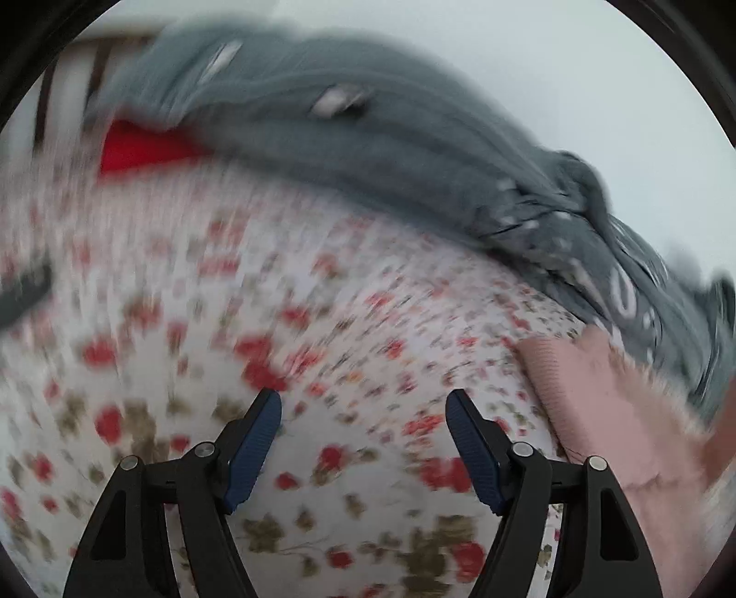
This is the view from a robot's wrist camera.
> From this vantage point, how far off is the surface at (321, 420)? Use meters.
about 0.125 m
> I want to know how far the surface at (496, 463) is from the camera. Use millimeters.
about 67 mm
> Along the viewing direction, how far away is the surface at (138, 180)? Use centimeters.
about 31.1 cm
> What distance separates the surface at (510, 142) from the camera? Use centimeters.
about 31.3 cm
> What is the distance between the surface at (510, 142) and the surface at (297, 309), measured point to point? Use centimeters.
about 38.4 cm
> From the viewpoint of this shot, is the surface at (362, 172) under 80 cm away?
yes
